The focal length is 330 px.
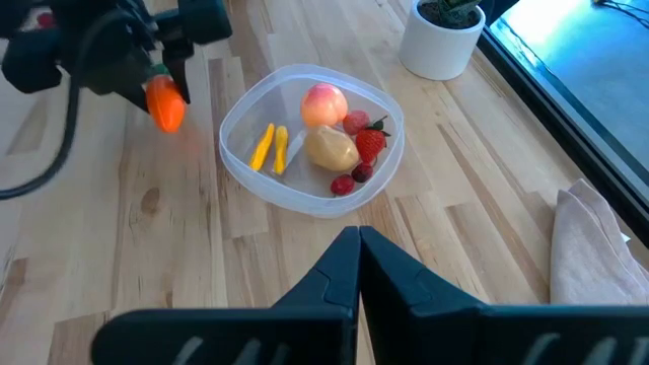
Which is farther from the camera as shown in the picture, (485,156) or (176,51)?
(485,156)

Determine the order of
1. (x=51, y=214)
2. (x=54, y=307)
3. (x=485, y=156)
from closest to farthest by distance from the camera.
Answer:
(x=54, y=307) → (x=51, y=214) → (x=485, y=156)

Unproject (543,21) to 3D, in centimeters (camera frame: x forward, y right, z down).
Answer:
(233.3, 153.8, -117.1)

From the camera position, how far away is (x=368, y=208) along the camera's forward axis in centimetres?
34.6

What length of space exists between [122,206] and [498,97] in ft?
1.630

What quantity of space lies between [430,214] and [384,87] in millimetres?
207

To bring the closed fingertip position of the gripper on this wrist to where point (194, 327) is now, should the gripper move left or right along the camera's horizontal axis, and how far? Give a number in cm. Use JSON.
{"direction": "left", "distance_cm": 2.5}

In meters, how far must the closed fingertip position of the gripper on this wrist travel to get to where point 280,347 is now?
0.075

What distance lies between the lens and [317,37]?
521mm

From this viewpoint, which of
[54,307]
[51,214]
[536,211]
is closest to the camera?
[54,307]

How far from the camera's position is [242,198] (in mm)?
338

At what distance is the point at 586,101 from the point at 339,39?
197.1 cm

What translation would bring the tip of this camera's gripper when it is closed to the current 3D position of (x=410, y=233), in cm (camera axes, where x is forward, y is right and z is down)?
(22.3, 7.2, 3.1)

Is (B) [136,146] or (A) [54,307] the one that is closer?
(A) [54,307]

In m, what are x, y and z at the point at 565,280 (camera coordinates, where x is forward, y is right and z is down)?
(0.300, 0.219, 0.088)

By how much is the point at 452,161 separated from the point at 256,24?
0.375m

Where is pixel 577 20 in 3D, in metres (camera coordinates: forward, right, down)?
(2.373, 1.815, -1.198)

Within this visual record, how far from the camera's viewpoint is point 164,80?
1.087ft

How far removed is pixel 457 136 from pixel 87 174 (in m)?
0.428

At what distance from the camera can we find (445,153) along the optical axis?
40.0 centimetres

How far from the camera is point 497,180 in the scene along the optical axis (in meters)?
0.382

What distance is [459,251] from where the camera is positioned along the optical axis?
0.325 meters

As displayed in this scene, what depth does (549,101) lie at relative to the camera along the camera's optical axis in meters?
0.451

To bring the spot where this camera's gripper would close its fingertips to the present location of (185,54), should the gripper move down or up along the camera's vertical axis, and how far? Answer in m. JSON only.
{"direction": "up", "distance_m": 0.141}

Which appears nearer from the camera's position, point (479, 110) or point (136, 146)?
point (136, 146)

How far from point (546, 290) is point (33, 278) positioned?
18.12 inches

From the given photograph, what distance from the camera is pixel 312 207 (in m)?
0.326
